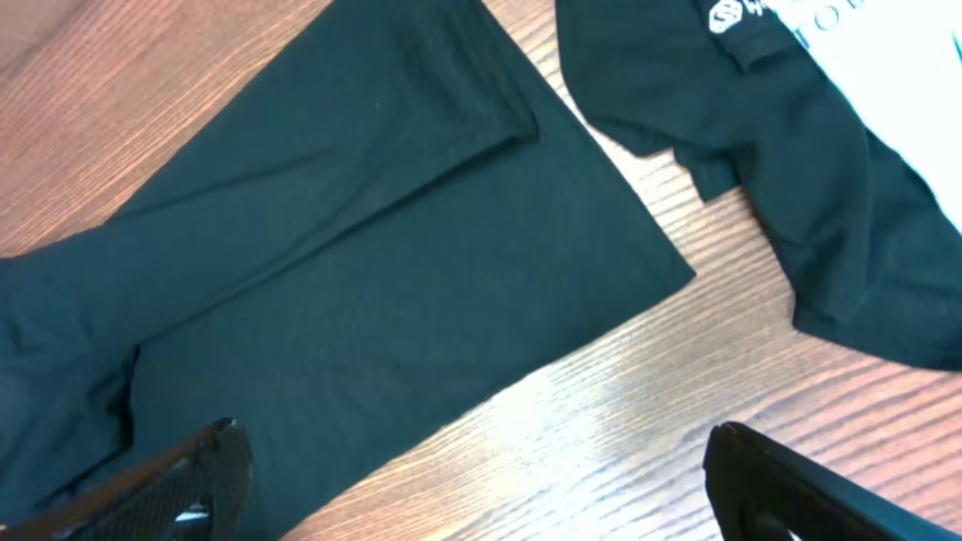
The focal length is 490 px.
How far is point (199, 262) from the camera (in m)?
0.403
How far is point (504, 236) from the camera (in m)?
0.340
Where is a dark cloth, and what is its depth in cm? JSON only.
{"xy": [393, 238], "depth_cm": 36.1}
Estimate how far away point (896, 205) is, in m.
0.267
